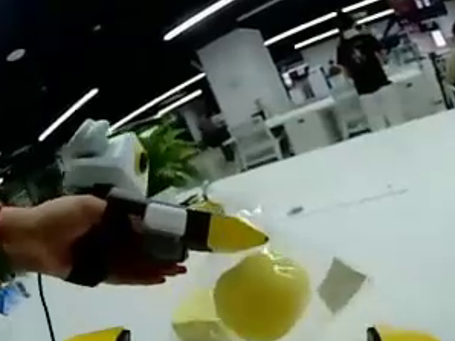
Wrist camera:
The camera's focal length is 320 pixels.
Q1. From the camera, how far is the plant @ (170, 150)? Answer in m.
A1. 0.936 m

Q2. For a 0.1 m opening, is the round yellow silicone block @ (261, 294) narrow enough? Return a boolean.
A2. true

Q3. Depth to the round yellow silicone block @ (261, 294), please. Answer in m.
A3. 0.244 m

